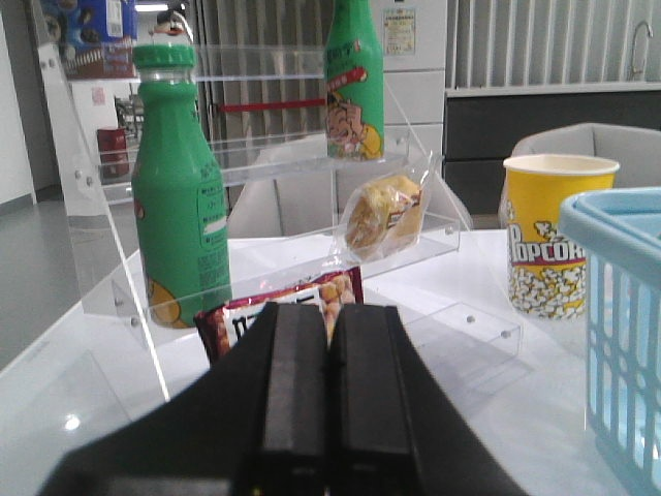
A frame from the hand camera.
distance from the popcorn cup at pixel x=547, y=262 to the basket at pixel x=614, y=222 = 27.6 centimetres.
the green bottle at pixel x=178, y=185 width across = 6.4 centimetres.
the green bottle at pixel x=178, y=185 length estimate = 20.1 centimetres.
